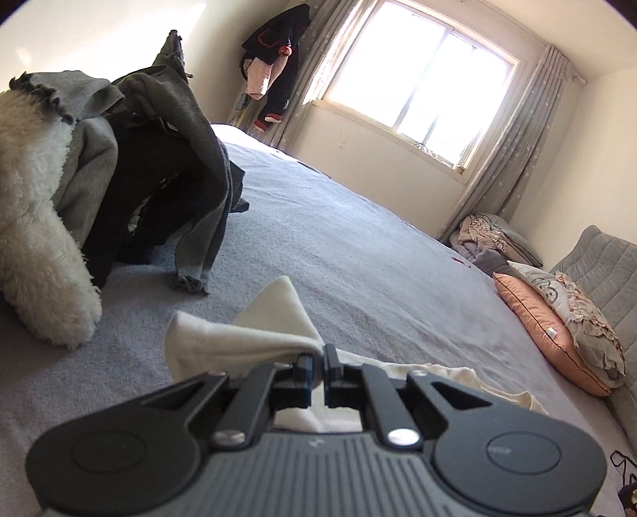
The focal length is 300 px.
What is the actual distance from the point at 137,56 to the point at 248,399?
6.211 feet

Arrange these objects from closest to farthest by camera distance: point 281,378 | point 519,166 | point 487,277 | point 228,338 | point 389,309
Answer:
point 281,378, point 228,338, point 389,309, point 487,277, point 519,166

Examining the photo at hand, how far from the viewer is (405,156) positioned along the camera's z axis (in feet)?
7.240

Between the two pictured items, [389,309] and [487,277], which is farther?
[487,277]

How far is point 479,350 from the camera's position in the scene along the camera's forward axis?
49.6 cm

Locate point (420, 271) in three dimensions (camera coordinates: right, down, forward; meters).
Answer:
(0.275, -0.023, 0.754)

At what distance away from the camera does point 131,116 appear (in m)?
0.233

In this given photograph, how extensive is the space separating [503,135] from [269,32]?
1.962 metres

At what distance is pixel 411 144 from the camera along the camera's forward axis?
2.172 meters

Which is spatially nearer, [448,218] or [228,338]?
[228,338]

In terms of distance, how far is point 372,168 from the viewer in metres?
2.293

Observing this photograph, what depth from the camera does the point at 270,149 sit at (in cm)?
138.2

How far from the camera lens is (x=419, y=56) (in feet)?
6.313

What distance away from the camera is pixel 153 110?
234 mm

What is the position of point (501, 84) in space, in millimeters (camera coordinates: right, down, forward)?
(1629, -1726, 1815)

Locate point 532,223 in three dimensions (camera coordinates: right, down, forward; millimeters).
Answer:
(1740, -455, 1898)

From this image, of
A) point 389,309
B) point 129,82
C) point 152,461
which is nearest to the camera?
point 152,461

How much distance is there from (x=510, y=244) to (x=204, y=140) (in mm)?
1916

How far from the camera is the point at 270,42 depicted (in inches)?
65.18

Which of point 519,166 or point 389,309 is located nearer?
point 389,309

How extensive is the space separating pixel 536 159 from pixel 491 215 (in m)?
0.723

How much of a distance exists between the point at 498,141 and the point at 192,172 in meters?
2.405

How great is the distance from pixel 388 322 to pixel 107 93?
443mm
